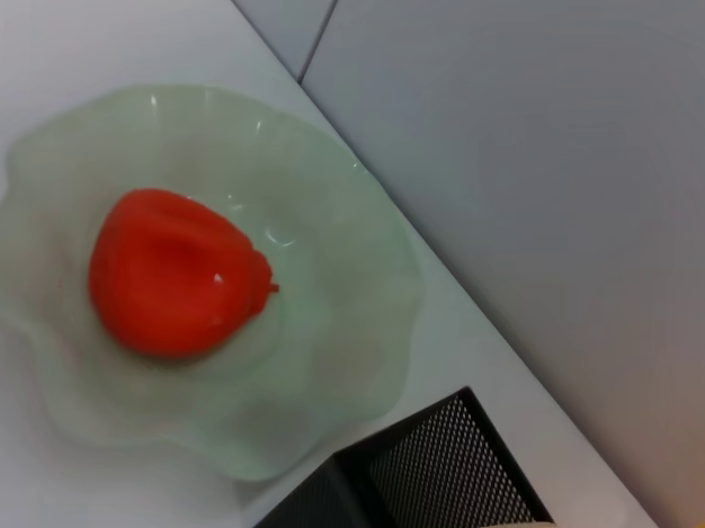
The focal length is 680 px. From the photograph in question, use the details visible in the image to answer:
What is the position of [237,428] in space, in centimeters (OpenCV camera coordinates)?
(-5.7, 8.1, 33.8)

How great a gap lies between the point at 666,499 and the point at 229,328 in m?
0.285

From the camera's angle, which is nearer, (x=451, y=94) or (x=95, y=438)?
(x=95, y=438)

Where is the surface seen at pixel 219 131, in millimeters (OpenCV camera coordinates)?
(-76, -75, 390)

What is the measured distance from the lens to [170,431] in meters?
0.298

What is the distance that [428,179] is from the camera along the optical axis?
44.7 cm

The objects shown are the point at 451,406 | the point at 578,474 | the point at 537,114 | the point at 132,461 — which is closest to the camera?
the point at 451,406

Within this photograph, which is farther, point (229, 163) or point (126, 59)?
point (126, 59)

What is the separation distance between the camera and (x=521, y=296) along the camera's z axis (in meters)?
0.428

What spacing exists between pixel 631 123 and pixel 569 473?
8.31 inches

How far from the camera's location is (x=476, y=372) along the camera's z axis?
426 millimetres

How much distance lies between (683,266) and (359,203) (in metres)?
0.176

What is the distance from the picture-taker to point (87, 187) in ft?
1.146

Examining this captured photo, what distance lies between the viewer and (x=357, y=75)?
0.459 meters

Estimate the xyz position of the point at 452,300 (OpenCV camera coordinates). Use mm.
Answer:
(66, 24, 452)

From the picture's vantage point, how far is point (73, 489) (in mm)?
302

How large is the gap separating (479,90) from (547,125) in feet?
0.156

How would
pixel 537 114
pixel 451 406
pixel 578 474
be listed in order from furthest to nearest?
pixel 578 474 → pixel 537 114 → pixel 451 406

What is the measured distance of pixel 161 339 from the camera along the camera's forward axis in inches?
12.47

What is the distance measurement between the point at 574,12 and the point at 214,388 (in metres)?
0.258

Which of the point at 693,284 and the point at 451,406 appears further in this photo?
the point at 693,284

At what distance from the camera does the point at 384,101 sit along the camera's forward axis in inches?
17.68
